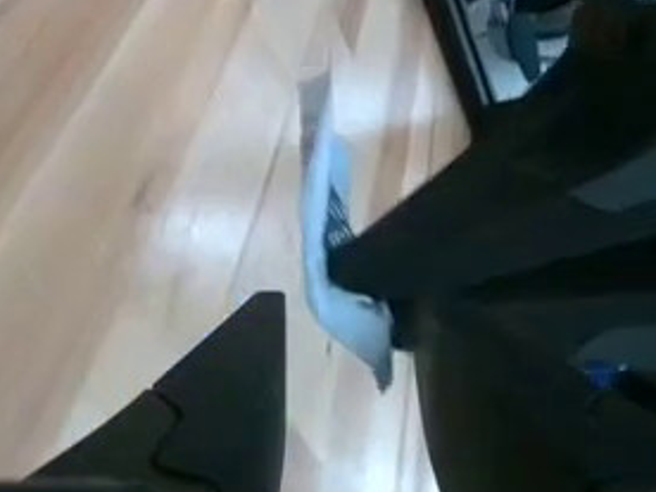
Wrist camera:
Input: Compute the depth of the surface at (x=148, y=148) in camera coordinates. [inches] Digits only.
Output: 9.3
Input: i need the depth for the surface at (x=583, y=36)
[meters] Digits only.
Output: 0.151
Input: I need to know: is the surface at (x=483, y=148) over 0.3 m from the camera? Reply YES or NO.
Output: NO
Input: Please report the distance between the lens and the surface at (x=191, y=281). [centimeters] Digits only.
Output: 24.6
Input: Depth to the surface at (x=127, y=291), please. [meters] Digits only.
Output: 0.215
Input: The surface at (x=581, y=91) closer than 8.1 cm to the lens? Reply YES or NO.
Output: NO
